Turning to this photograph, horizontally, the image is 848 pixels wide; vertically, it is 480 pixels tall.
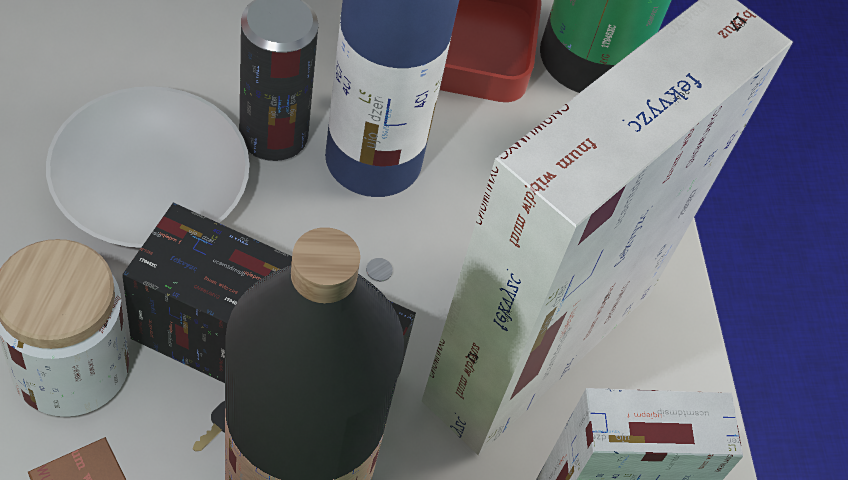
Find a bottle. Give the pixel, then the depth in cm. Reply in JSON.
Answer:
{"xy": [310, 368], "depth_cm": 57.8}

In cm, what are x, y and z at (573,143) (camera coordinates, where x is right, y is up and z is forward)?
(7.6, 4.9, 64.0)

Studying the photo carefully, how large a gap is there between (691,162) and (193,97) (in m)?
0.402

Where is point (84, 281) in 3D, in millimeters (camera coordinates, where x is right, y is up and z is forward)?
(-206, -25, 757)

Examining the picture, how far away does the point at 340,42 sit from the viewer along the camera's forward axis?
84.7 centimetres

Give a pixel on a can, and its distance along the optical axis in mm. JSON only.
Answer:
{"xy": [276, 77], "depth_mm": 870}

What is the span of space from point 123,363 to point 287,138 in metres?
0.215

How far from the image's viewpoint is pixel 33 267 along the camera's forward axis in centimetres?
75.8

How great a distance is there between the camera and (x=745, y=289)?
178.2 centimetres

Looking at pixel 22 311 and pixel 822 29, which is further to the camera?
pixel 822 29

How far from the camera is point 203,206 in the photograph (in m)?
0.919

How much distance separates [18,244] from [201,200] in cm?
13.3

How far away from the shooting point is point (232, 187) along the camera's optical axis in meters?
0.916

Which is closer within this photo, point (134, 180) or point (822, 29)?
point (134, 180)

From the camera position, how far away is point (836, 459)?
5.424 feet

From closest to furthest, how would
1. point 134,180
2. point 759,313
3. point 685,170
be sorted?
1. point 685,170
2. point 134,180
3. point 759,313

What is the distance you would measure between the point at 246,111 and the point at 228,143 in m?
0.033

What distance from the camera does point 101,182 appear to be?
3.022 ft

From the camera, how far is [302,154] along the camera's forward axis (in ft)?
3.163
